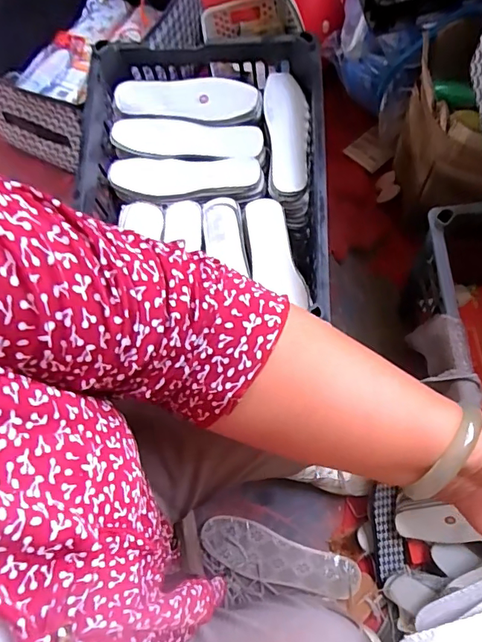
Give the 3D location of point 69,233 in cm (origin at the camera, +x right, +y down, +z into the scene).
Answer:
(-8.0, -3.8, 24.5)

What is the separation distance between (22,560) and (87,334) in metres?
0.107

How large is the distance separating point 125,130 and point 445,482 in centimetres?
75.4

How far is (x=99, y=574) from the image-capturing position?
233 mm

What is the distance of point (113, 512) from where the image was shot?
250mm

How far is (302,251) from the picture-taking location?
851 millimetres

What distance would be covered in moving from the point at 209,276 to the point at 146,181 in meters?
0.581

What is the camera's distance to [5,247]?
0.703 ft

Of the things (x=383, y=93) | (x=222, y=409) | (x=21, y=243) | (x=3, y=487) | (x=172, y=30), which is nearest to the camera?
(x=3, y=487)

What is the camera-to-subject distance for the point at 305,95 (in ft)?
2.659

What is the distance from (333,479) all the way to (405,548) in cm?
16.1

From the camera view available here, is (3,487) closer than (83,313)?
Yes

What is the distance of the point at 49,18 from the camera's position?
1.196 meters

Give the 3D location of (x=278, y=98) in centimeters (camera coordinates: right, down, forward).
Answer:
(6.7, -34.0, 80.9)

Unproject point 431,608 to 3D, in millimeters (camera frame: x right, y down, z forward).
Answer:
(137, 207, 291)

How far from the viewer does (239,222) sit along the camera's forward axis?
759 mm

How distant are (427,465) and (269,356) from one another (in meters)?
0.119

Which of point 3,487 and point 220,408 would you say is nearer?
point 3,487

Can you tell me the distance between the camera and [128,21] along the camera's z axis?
122.1 cm

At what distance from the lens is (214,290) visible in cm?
29.1

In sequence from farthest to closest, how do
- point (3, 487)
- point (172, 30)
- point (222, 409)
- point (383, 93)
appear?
point (172, 30) > point (383, 93) > point (222, 409) > point (3, 487)

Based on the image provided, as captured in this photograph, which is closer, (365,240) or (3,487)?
(3,487)

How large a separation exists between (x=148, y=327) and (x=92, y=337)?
3.0 centimetres
